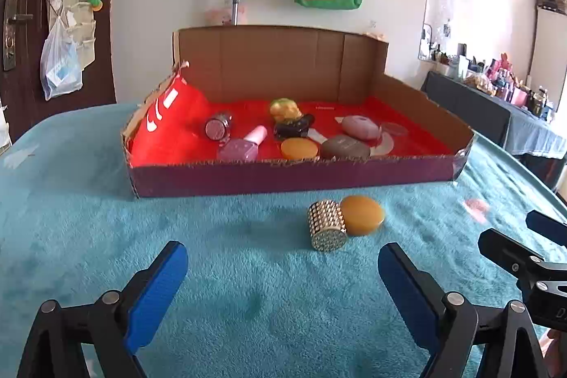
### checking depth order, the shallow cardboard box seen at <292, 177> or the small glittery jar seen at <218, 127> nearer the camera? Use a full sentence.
Of the shallow cardboard box seen at <292, 177> and the small glittery jar seen at <218, 127>, the camera is closer to the shallow cardboard box.

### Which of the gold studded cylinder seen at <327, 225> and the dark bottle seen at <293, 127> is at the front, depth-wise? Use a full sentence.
In the comparison between the gold studded cylinder seen at <327, 225> and the dark bottle seen at <293, 127>, the closer to the camera is the gold studded cylinder.

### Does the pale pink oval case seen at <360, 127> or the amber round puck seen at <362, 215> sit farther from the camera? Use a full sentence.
Of the pale pink oval case seen at <360, 127> and the amber round puck seen at <362, 215>, the one sitting further away is the pale pink oval case.

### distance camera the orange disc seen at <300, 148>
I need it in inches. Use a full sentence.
Looking through the camera, the orange disc seen at <300, 148> is about 10.0 in away.

